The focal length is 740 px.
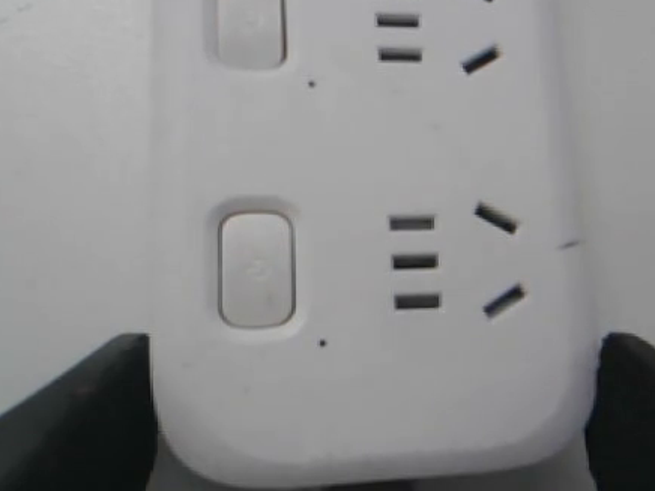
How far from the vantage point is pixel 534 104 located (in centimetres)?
12.4

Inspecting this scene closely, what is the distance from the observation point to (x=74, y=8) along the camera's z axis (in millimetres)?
153

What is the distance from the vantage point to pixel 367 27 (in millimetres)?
124

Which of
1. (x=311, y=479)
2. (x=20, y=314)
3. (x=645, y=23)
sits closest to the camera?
(x=311, y=479)

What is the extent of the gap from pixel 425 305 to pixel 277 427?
29mm

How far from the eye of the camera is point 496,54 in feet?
0.418

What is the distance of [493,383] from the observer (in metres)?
0.113

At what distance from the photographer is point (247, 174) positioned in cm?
11.7

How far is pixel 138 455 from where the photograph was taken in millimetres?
91

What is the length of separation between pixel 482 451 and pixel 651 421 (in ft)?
0.097

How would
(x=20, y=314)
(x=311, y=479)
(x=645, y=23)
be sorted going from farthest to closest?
(x=645, y=23)
(x=20, y=314)
(x=311, y=479)

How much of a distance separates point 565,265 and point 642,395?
0.098 ft

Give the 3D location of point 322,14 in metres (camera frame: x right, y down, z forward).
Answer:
(-0.001, -0.039, 0.124)

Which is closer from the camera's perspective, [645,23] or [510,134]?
[510,134]

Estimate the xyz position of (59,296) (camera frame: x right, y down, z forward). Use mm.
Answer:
(-49, 9, 140)

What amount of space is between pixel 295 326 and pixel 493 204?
3.8cm

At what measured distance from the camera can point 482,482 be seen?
0.139 metres

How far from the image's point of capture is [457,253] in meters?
0.116

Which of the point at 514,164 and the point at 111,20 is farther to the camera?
the point at 111,20

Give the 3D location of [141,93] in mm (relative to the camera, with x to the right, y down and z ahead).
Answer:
(-37, -30, 150)

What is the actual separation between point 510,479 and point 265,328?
0.200 feet

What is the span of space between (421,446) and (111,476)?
0.152ft
